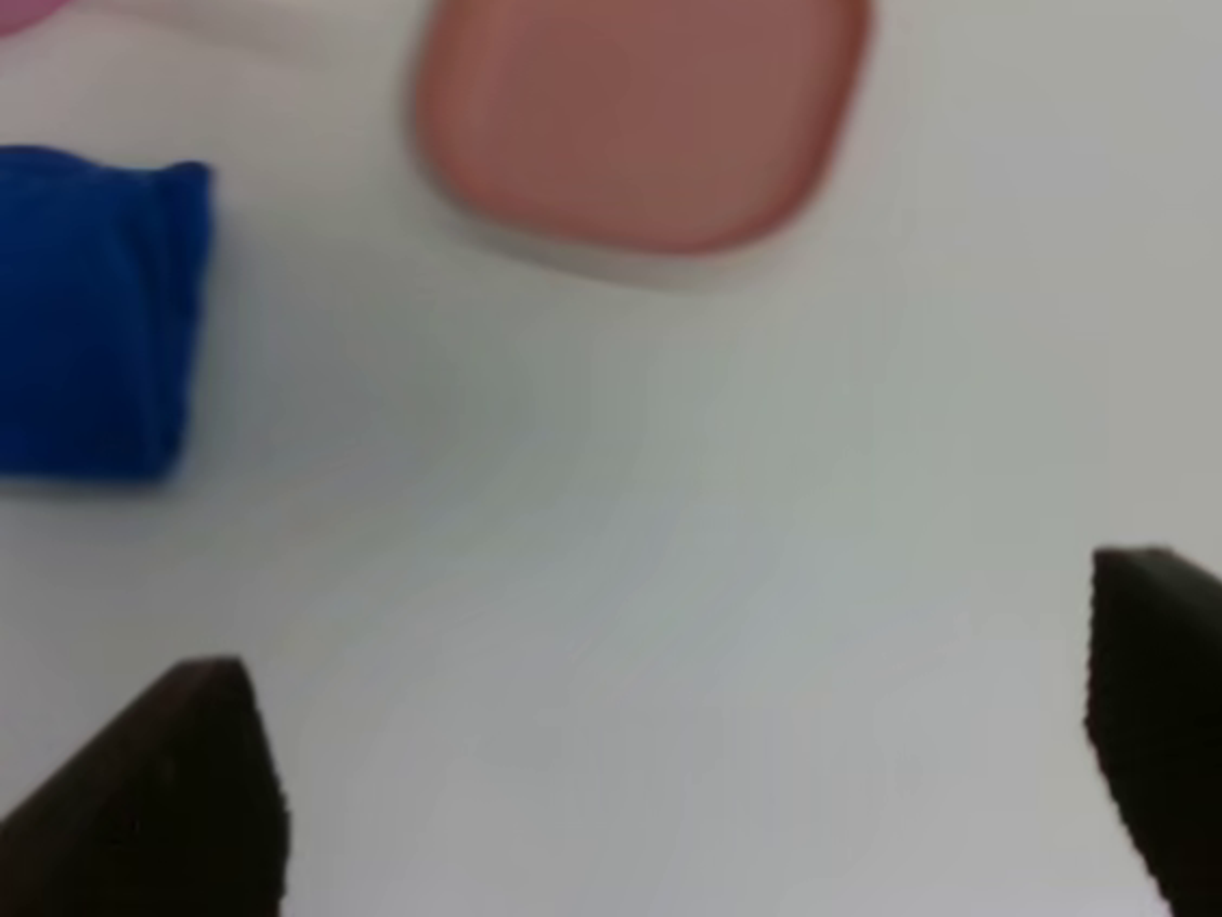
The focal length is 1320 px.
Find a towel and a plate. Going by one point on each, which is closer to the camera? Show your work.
Towel: at (94, 311), depth: about 38.1 cm
Plate: at (644, 72), depth: about 43.8 cm
Compare the depths: 38.1 < 43.8
Answer: towel
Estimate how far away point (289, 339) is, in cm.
39.5
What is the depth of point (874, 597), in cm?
38.5
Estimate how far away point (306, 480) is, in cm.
38.2
